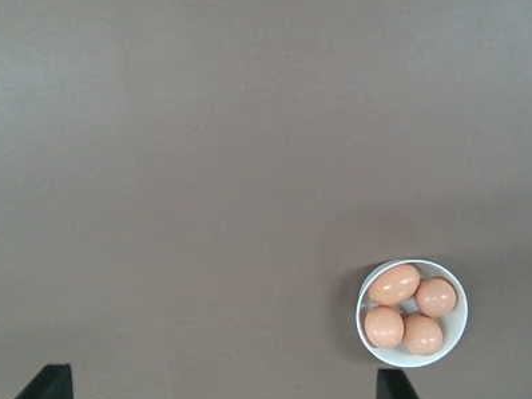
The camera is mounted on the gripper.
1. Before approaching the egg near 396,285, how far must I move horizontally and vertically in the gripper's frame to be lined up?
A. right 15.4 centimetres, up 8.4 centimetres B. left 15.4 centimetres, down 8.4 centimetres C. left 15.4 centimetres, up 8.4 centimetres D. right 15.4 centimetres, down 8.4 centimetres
D
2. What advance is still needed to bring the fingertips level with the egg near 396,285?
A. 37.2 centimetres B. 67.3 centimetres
A
